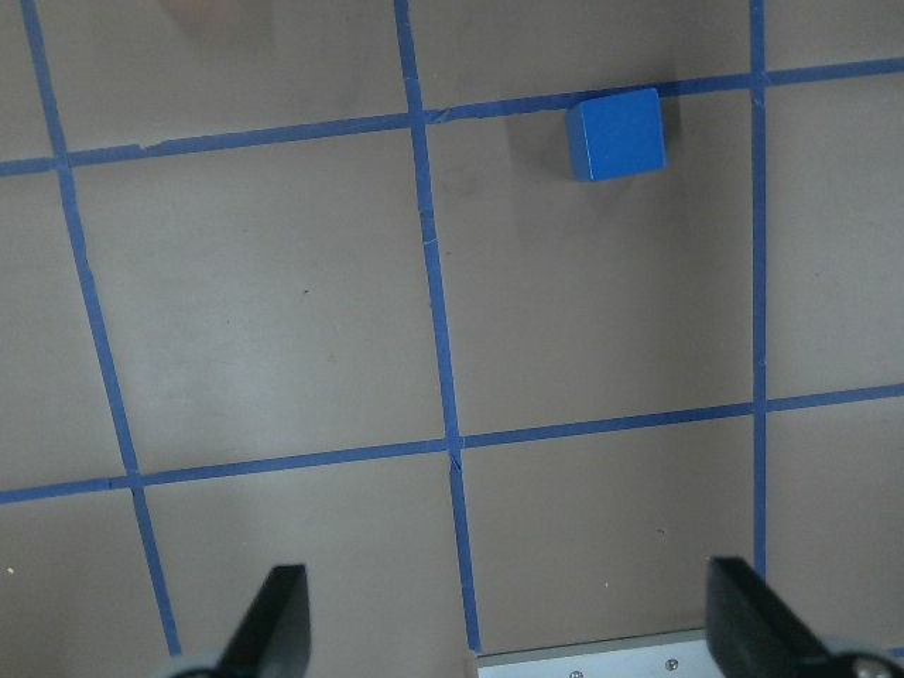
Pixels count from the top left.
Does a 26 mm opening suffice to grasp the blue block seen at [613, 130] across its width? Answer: No.
